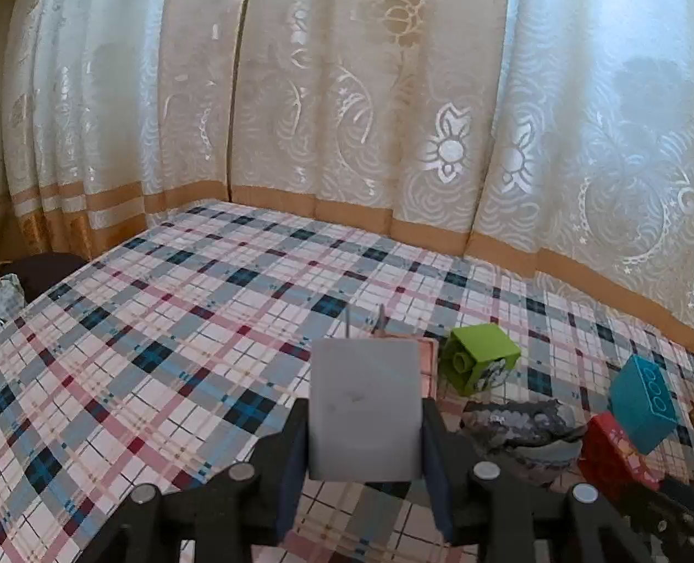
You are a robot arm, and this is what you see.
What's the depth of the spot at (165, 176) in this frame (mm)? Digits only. 423
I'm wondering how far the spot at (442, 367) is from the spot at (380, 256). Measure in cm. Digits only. 15.8
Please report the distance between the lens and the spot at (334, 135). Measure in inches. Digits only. 13.7
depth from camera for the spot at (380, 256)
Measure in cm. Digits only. 33.7
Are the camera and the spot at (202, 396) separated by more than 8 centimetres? yes
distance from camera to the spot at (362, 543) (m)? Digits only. 0.111
